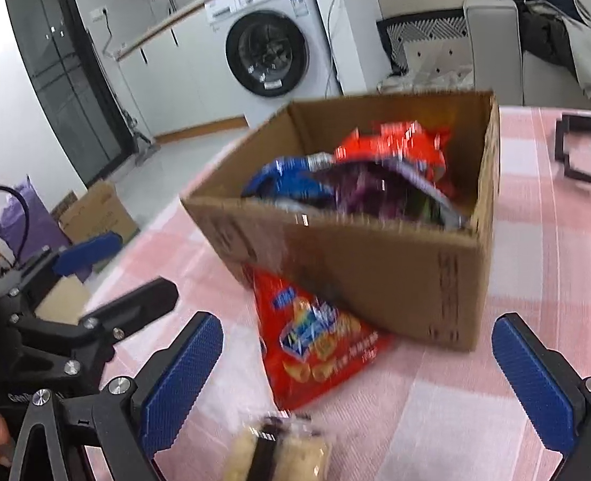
pixel (200, 323) depth from viewpoint: 11cm.
pixel (326, 144) depth from viewpoint: 35cm.
pixel (109, 108) depth from viewpoint: 263cm.
pixel (515, 360) depth from viewpoint: 8cm.
pixel (240, 300) depth from viewpoint: 33cm.
pixel (366, 60) depth from viewpoint: 182cm.
viewer distance to pixel (589, 260): 19cm.
